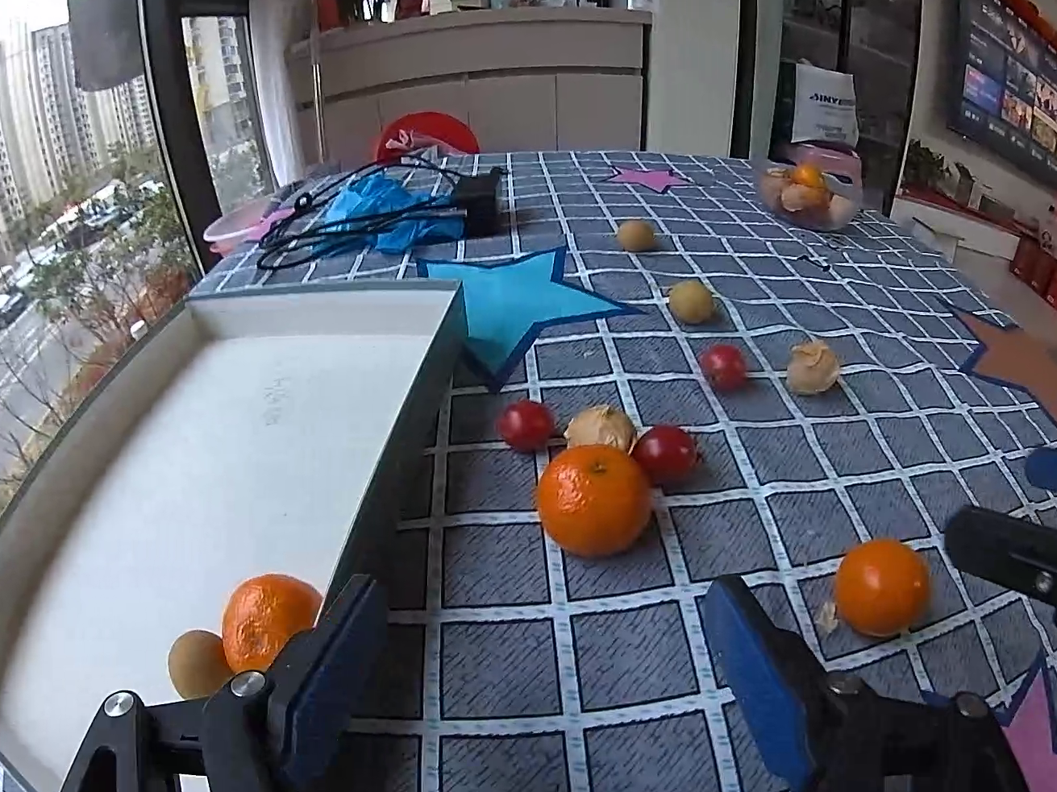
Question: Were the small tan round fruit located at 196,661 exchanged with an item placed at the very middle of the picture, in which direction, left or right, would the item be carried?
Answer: left

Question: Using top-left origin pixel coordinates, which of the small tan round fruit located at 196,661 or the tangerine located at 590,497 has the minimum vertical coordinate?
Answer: the tangerine

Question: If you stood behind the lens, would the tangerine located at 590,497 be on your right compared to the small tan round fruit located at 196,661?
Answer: yes

